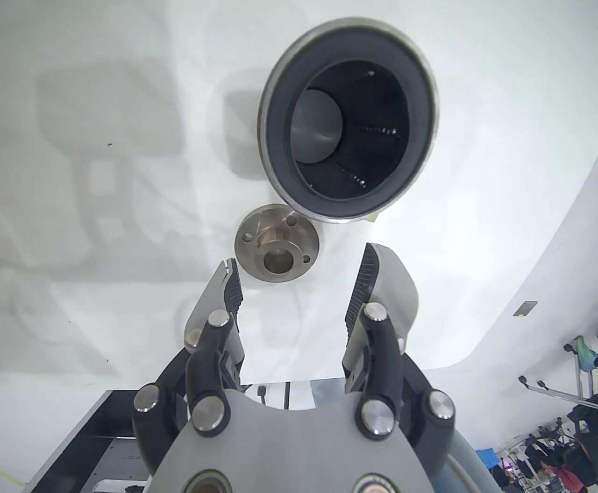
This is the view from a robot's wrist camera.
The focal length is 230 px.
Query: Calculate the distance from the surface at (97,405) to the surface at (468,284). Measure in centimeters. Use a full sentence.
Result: A straight line from the surface at (97,405) to the surface at (468,284) would be 69.6 centimeters long.
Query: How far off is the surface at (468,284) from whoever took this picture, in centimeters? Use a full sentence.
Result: Measured from the camera, the surface at (468,284) is 20.2 centimeters away.
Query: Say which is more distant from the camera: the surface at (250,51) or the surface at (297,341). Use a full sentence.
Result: Between the surface at (250,51) and the surface at (297,341), the greater distance from the camera belongs to the surface at (297,341).
